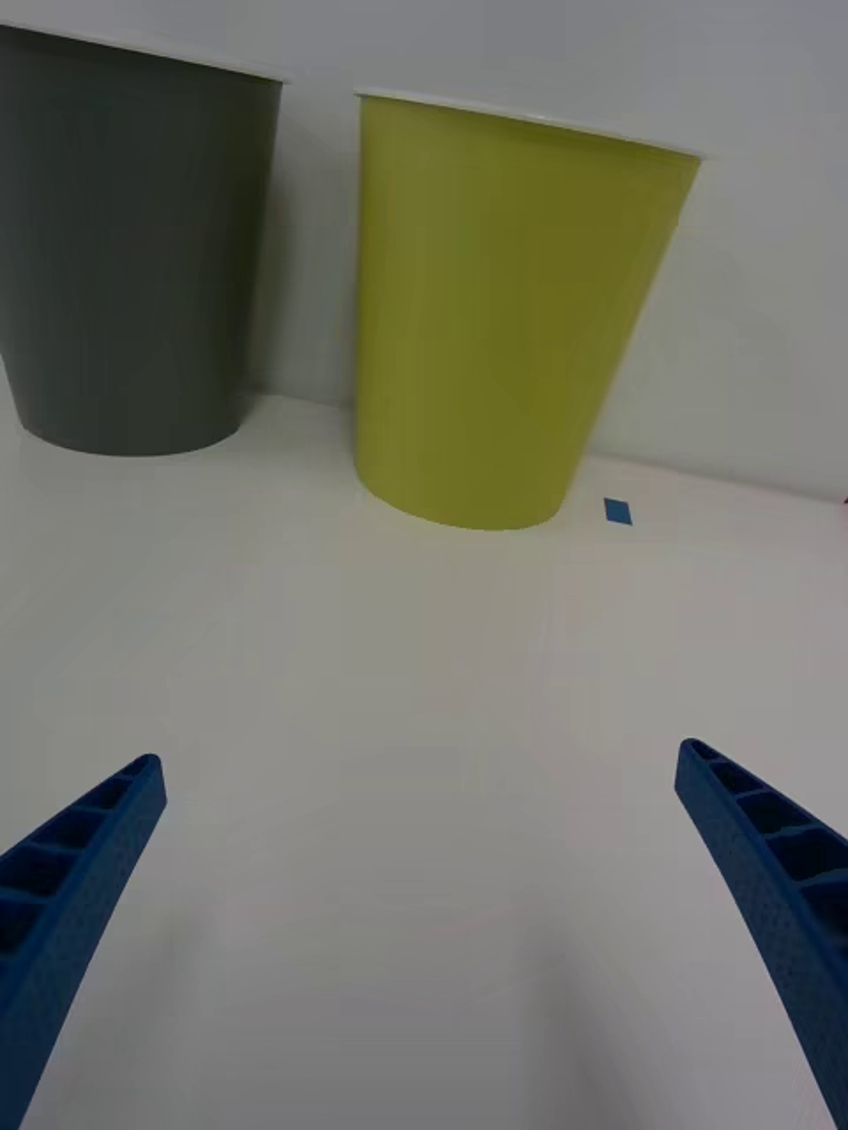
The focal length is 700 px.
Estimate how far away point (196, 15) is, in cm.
46.5
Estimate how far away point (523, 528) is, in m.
0.472
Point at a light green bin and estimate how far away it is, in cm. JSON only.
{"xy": [504, 320], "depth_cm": 37.9}
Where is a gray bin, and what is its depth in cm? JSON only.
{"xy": [133, 267], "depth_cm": 39.9}
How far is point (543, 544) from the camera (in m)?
0.457
